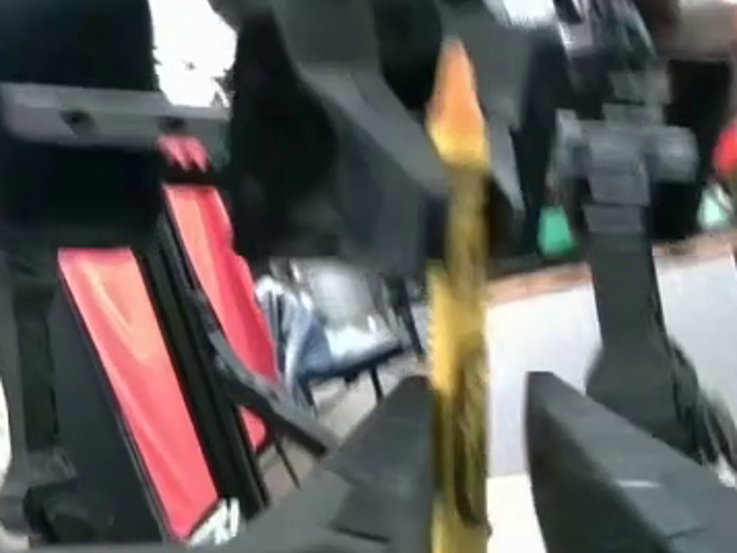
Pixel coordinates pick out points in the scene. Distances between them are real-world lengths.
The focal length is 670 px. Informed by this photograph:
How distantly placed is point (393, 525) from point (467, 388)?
0.116 feet

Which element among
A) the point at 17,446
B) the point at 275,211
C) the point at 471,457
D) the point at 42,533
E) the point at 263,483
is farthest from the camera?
the point at 17,446

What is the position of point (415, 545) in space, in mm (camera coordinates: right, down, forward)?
(5, 28, 69)

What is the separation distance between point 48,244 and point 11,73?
0.124 feet

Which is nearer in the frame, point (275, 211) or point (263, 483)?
point (275, 211)

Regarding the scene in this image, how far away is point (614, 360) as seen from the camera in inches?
18.44

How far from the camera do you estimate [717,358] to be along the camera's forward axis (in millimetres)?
1451

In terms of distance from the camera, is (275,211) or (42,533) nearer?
(275,211)

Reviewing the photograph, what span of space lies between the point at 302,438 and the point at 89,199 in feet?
1.433

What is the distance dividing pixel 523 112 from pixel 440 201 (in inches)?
2.27

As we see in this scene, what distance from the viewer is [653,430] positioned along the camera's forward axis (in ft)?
1.470

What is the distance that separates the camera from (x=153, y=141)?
0.537ft

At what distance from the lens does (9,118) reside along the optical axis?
152 mm

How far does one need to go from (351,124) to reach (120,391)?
2.468 meters

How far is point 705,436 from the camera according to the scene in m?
0.458

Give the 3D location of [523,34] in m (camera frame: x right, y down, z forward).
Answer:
(0.036, -0.056, 0.153)

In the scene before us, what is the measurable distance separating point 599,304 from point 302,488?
451 millimetres

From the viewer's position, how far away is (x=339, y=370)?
257.7 centimetres

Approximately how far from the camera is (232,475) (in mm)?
591

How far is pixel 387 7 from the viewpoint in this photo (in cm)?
17.0

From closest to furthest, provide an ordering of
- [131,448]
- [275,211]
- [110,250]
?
[275,211], [110,250], [131,448]

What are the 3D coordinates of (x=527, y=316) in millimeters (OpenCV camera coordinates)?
(413, 104, 1709)
